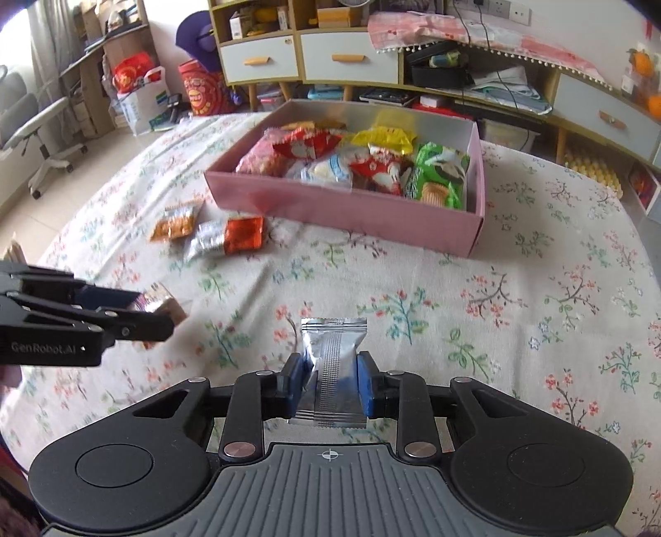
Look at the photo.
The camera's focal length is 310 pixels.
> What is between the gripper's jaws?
A silver foil packet
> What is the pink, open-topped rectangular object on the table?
A box of packaged snacks
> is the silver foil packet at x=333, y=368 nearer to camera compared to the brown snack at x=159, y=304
yes
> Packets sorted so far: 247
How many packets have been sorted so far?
247 packets
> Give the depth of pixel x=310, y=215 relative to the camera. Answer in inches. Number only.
10.3
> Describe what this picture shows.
A black gripper is over a table with a floral cloth, where a pink box holds colourful snack packets and a few more lie outside it, with drawers and shelves behind.
